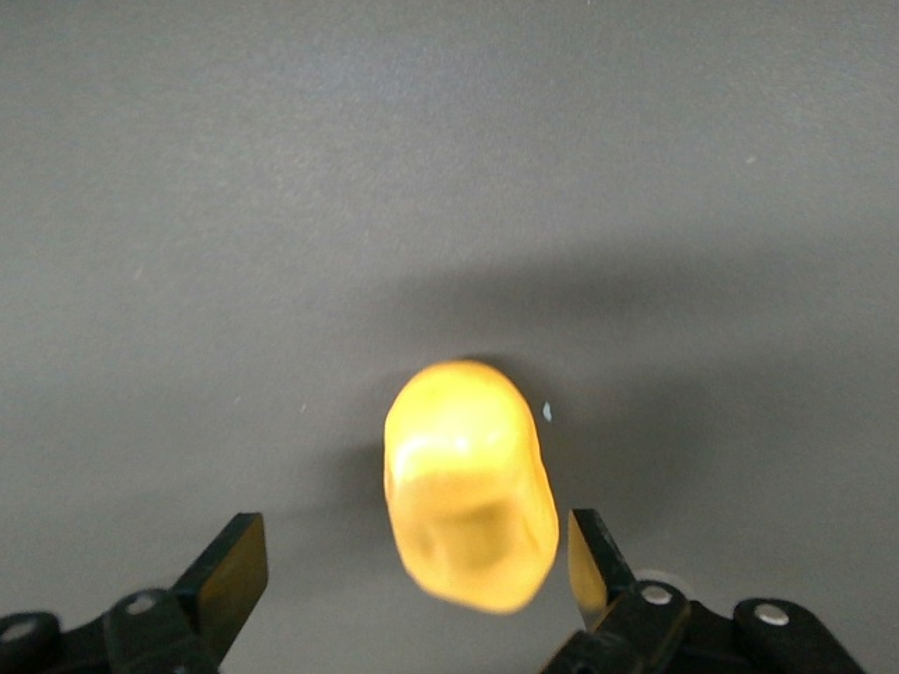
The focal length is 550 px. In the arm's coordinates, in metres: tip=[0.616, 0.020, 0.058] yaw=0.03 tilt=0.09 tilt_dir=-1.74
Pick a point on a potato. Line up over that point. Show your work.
Potato: at (469, 485)
Where the gripper would land: (421, 534)
Gap right in the picture ≈ 0.016 m
Gap up in the picture ≈ 0.018 m
Picture right, in the arm's axes = (cos(yaw), sin(yaw)) = (cos(0.03), sin(0.03)) = (1.000, 0.030)
Picture up, in the arm's axes = (-sin(yaw), cos(yaw)) = (-0.030, 1.000)
Move = gap right × picture right + gap up × picture up = 0.016 × (1.000, 0.030) + 0.018 × (-0.030, 1.000) = (0.015, 0.018) m
New position = tip + move = (0.616, 0.020) + (0.015, 0.018) = (0.631, 0.038) m
Distance to move = √(0.015² + 0.018²) = 0.023 m
Lined up to begin with (within 0.02 m)? 0.023 ≥ 0.02, so no
